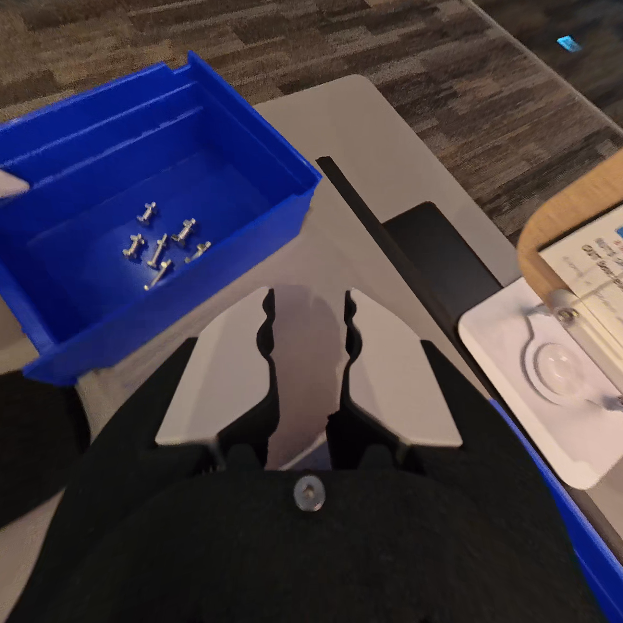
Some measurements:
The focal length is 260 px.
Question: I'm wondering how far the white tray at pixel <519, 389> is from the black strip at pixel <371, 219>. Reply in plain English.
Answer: The estimated distance from the white tray at pixel <519, 389> to the black strip at pixel <371, 219> is 28.4 centimeters.

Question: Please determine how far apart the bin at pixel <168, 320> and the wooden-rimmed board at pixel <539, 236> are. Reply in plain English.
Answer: Straight-line distance, the bin at pixel <168, 320> to the wooden-rimmed board at pixel <539, 236>: 34.2 centimeters.

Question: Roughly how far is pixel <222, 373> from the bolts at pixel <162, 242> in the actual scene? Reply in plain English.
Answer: The Euclidean distance from pixel <222, 373> to the bolts at pixel <162, 242> measures 29.3 centimeters.

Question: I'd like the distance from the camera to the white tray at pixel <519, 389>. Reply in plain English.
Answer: The white tray at pixel <519, 389> sits 31.4 centimeters from the camera.

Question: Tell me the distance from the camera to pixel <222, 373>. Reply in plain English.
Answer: Measured from the camera, pixel <222, 373> is 7.8 centimeters away.

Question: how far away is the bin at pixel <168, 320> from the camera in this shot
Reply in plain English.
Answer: The distance between the camera and the bin at pixel <168, 320> comes out to 27.7 centimeters.

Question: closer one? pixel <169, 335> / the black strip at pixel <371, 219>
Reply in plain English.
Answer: Between pixel <169, 335> and the black strip at pixel <371, 219>, the lens is nearest to pixel <169, 335>.

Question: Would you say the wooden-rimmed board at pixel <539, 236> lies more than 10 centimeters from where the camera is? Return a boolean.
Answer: True

